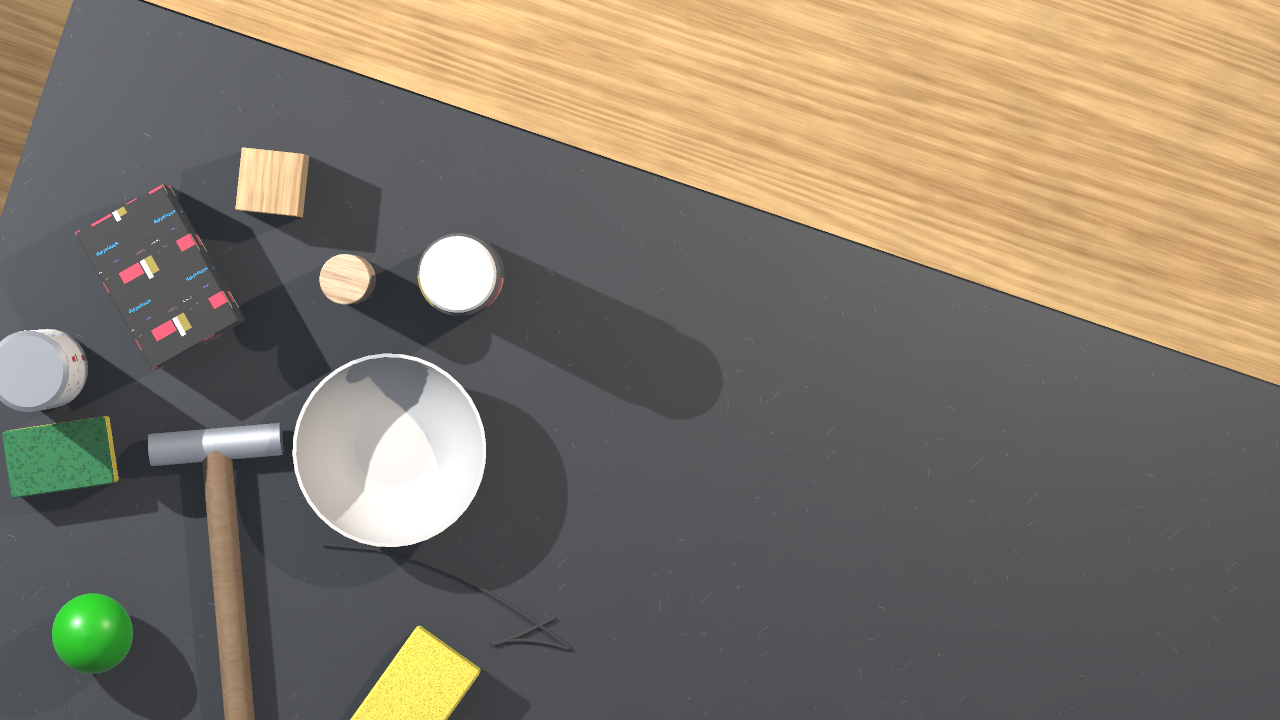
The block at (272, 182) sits 11 feet from the camera.
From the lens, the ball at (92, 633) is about 11 feet away.
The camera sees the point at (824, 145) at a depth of 14 feet.
